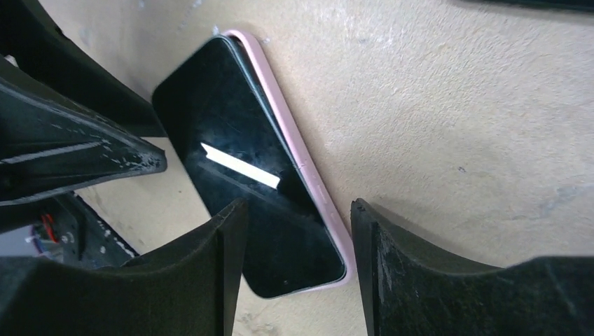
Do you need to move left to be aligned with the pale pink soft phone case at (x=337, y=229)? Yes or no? no
